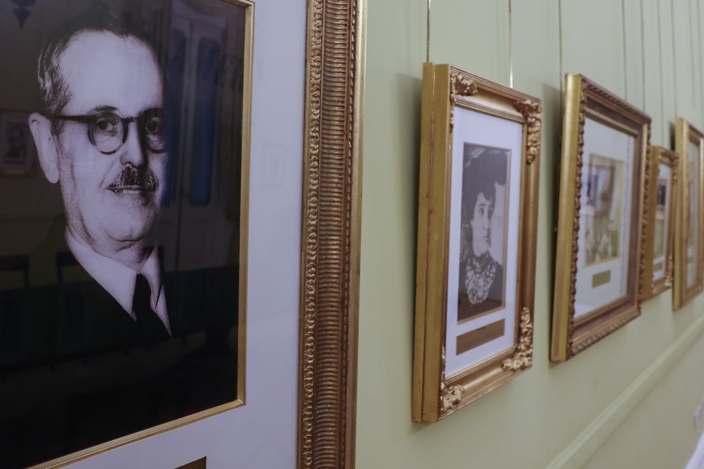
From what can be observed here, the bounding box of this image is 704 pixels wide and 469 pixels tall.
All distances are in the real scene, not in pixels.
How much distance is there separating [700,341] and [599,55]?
2.81 meters

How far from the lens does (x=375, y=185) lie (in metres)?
1.13

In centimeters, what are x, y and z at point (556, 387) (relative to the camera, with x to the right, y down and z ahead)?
(59, 44, 192)

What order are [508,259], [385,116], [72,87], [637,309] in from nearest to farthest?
[72,87] → [385,116] → [508,259] → [637,309]

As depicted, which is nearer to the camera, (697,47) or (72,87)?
(72,87)

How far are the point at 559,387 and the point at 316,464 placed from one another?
118cm

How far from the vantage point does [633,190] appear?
245 cm

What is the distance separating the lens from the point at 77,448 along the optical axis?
26.2 inches

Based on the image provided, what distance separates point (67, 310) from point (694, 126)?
13.7 feet

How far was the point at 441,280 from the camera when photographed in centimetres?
122

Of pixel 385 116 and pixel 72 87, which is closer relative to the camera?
pixel 72 87

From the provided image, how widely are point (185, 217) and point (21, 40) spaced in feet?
0.77

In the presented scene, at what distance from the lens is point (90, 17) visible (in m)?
0.65

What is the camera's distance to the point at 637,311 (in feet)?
8.37

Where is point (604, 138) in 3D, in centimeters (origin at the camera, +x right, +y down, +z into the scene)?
(80, -31, 211)

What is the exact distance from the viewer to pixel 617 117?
2.20 metres

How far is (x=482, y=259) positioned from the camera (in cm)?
139

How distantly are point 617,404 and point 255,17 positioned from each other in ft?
7.15

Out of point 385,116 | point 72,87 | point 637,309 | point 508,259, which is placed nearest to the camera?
point 72,87

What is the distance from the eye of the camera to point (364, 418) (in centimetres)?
112

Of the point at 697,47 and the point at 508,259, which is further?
the point at 697,47

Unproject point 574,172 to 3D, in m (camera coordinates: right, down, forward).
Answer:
(0.61, -0.17, 1.83)

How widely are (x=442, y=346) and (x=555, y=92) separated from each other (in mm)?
984
